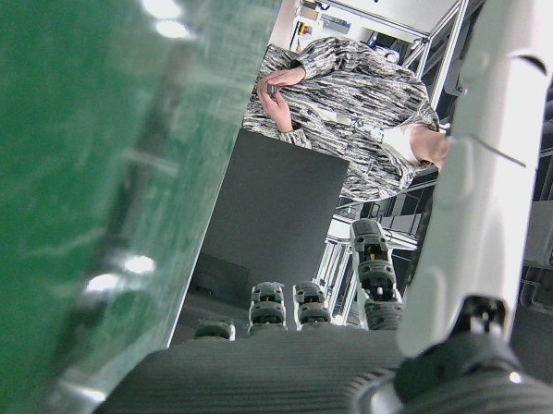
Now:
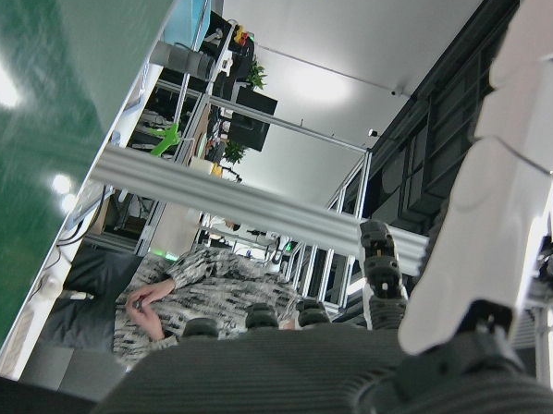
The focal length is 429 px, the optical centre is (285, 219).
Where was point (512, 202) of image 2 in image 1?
moved
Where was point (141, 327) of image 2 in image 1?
[272, 117]
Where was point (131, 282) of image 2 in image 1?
[261, 69]
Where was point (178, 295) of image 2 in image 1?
[306, 86]
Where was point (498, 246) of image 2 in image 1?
moved
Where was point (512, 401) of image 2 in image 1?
on the gripper
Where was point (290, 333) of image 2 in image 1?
on the gripper
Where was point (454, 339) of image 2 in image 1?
on the gripper
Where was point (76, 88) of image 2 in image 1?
out of view
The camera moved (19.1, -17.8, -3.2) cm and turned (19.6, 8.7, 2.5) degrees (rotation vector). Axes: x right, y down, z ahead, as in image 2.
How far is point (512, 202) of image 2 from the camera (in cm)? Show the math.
Match in image 1: it moved, so can't triangulate
Depth ≈ 7.5 cm
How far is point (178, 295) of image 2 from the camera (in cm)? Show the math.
Match in image 1: (306, 86)
Lens distortion: small
Corrected for the turn = (306, 86) rotated by (-19.6, -8.7, -2.5) degrees = (238, 237)
Parallax in x = 238 - 178 = 60 px
Pixels from centre = 238 - 285 = -47 px
Depth = (focal length · move right - pixels from centre · move ahead) / parallax = (429 · 19.1 - (-47) · (-3.2)) / 60 = (8193.9 - 150.4) / 60 = 8043.5 / 60 = 134.1 cm
